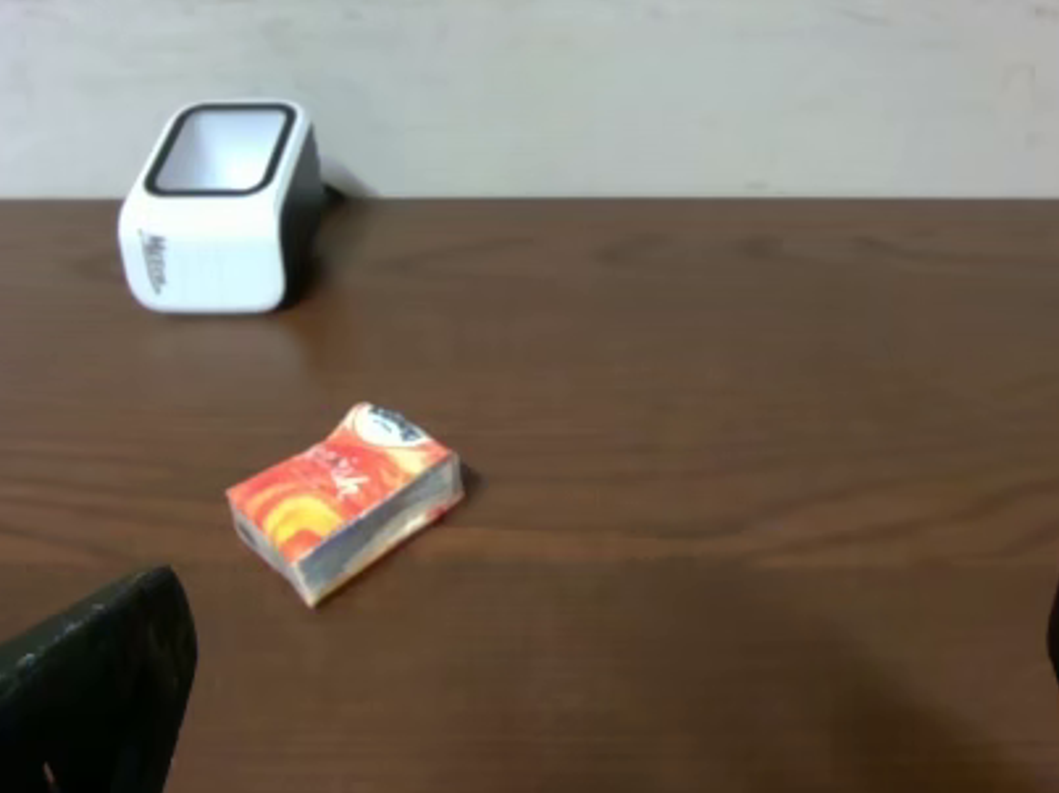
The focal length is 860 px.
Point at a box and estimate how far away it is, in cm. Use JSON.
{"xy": [342, 500], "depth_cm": 30.2}
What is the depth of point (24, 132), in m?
0.581
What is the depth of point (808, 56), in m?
0.548
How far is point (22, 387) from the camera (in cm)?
41.1
